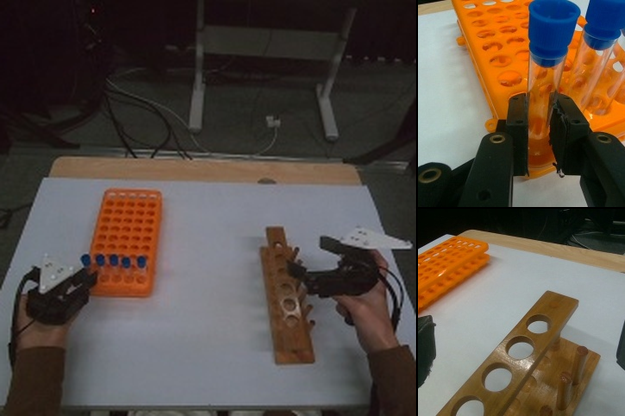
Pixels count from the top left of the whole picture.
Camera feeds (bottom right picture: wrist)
Prompt: What depth does the camera see the orange rack at (x=432, y=269) at?
Response: 34.6 cm.

Prompt: The spot at pixel (x=498, y=219) — depth?
Response: 154.5 cm.

Prompt: Estimate the distance that separates the orange rack at (x=432, y=269) and the wooden rack at (x=527, y=342).
Response: 27.6 cm.

Prompt: Camera-to-wooden rack at (x=527, y=342) range?
Response: 16.3 cm.

Prompt: Which object lies further away from the lens, the spot at pixel (x=438, y=397) or the spot at pixel (x=544, y=289)?
Response: The spot at pixel (x=544, y=289).

Prompt: Please verify whether the lens is less than 10 cm from the spot at pixel (x=611, y=310). Yes or no?
Response: No.

